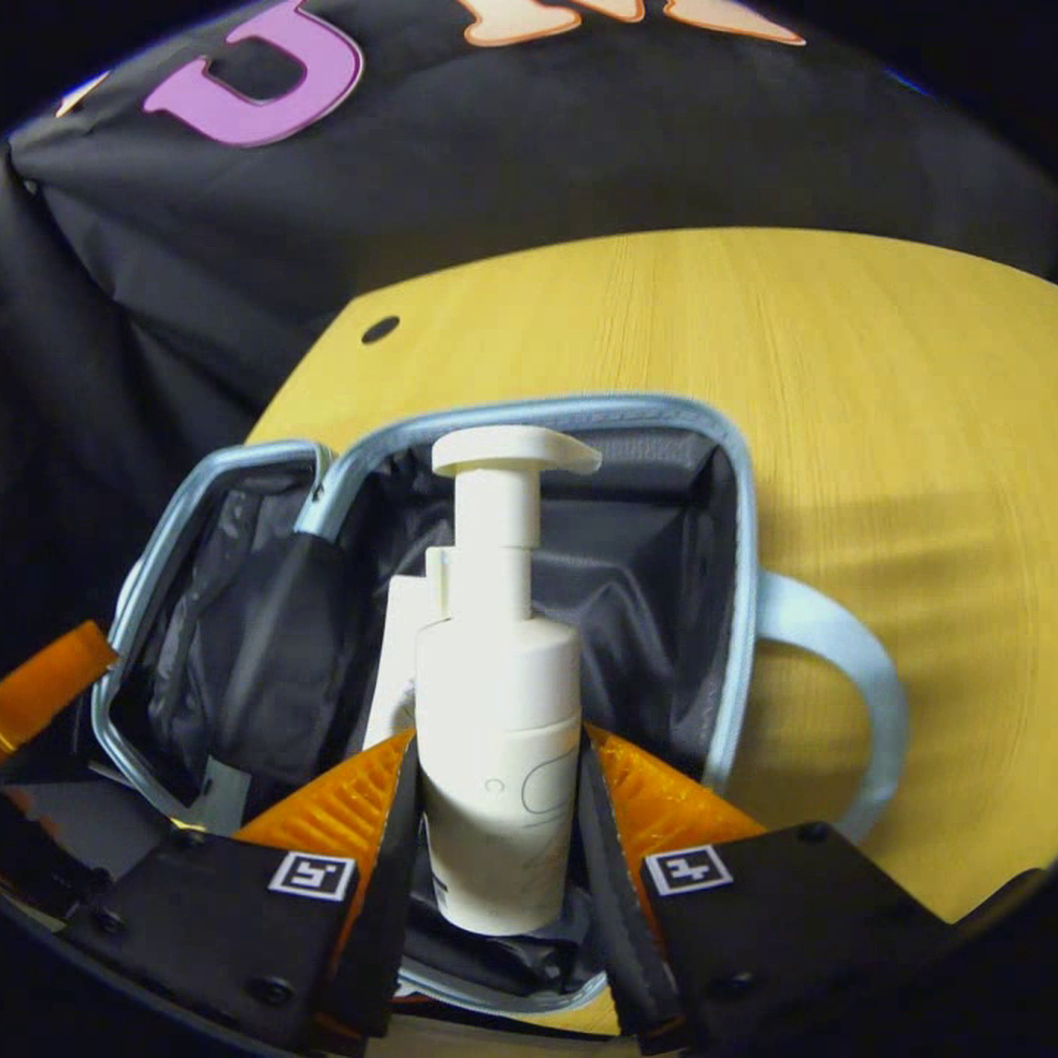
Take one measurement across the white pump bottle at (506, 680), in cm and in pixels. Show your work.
True size ≈ 4.1 cm
Edges: (417, 674), (579, 685)
Size in pixels = √((579 − 417)² + (685 − 674)²) = 162 px
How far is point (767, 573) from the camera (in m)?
0.207
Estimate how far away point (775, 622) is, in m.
0.194
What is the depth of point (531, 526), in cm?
11.6
